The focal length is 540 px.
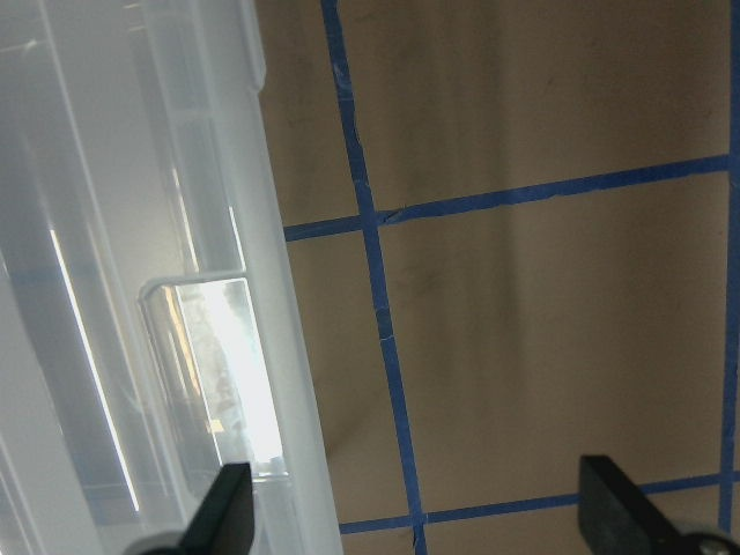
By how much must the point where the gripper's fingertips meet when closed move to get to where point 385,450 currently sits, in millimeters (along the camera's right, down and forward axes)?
(-2, 72, 242)

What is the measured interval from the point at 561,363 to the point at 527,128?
6.49 inches

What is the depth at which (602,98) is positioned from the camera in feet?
1.083

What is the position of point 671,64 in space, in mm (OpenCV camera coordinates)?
(181, -129, 324)

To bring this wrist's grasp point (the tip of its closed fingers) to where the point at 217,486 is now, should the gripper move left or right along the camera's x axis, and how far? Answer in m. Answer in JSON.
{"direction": "left", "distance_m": 0.049}

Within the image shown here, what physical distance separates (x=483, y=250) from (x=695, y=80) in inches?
6.42

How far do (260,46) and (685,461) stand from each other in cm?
41.9

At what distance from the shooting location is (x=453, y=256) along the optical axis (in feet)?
1.178

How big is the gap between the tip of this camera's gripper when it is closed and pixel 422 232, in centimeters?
21.4

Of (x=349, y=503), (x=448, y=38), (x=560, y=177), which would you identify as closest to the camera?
(x=448, y=38)

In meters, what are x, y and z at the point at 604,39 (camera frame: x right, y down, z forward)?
(0.138, -0.142, 0.320)

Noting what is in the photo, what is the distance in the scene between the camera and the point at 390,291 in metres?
0.366

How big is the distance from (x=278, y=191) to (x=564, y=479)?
30.2 cm

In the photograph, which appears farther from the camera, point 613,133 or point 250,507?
point 613,133

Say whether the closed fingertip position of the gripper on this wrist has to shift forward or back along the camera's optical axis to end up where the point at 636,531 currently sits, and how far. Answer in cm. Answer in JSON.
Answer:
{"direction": "back", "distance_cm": 4.7}

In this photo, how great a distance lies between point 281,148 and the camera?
339 millimetres

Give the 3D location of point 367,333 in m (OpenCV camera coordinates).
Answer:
(-0.004, 0.039, 0.375)

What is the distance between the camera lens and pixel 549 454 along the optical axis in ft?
1.324

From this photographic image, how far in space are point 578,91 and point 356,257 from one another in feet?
0.565

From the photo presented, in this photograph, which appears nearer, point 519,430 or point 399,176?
point 399,176

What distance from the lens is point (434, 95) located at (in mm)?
330

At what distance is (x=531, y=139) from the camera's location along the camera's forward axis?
13.28 inches

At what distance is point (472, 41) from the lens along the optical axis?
32.1cm

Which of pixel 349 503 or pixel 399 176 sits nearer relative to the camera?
pixel 399 176

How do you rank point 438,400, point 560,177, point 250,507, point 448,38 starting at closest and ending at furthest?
point 250,507, point 448,38, point 560,177, point 438,400

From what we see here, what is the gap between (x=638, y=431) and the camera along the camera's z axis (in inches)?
15.64

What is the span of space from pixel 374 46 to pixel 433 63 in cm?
3.7
